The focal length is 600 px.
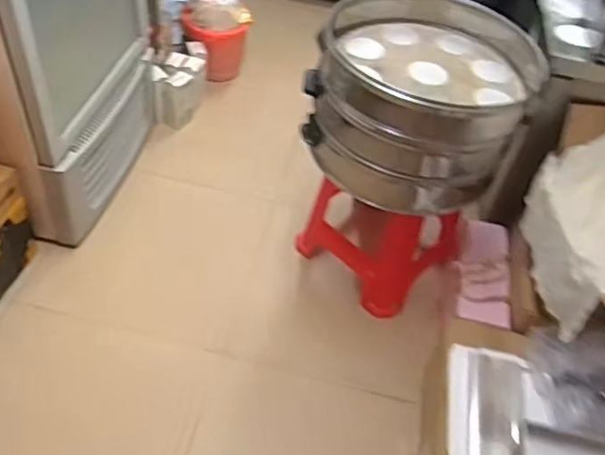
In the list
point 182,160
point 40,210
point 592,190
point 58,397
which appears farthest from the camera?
point 182,160

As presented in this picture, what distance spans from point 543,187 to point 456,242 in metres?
0.38

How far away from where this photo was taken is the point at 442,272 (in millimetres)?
2050

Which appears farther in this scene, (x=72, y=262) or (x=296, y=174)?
(x=296, y=174)

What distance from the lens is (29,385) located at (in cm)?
162.5

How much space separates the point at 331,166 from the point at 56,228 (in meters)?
0.89

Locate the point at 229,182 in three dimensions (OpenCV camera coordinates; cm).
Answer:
(-27.4, -17.4, 227.0)

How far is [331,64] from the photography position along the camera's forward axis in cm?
142.0

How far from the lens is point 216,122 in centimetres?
228.9

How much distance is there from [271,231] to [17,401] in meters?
0.87

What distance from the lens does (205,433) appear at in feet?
5.21

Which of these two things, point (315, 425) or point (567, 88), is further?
point (315, 425)

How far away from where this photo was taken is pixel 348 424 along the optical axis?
5.496 feet

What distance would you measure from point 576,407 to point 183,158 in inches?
60.32

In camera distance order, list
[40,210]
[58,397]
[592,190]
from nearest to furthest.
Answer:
[592,190]
[58,397]
[40,210]

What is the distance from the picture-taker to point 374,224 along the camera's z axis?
1.77 m

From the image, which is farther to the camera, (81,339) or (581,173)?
(81,339)

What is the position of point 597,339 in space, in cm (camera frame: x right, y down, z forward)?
(66.5, 24.8, 138.8)

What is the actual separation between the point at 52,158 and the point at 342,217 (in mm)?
902

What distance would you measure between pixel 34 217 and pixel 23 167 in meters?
0.20

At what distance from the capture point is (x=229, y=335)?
70.30 inches

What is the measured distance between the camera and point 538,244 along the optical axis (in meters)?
1.46

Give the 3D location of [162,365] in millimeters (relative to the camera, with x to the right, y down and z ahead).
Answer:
(-381, 368, 1675)
